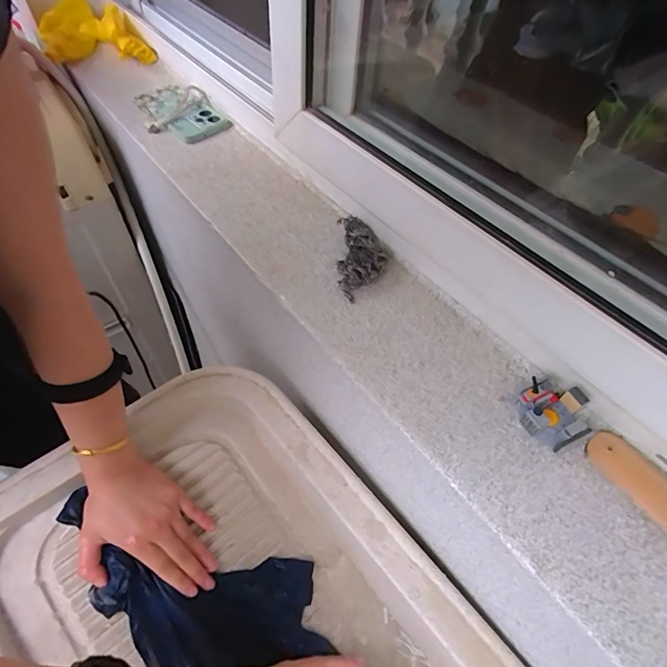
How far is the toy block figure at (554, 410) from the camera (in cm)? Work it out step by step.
Edges: (515, 401), (589, 401)
True size ≈ 6.3 cm
Size in the image = 589 − 515 = 74 px
Focal length ≈ 420 px
Distance = focal length × true size ÷ size in the image = 420 × 6.3 ÷ 74 = 35.8 cm
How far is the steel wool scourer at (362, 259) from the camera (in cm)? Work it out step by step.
Edges: (355, 216), (353, 303)
True size ≈ 9.7 cm
Size in the image = √((355 − 353)² + (303 − 216)²) = 87 px
Distance = focal length × true size ÷ size in the image = 420 × 9.7 ÷ 87 = 46.8 cm
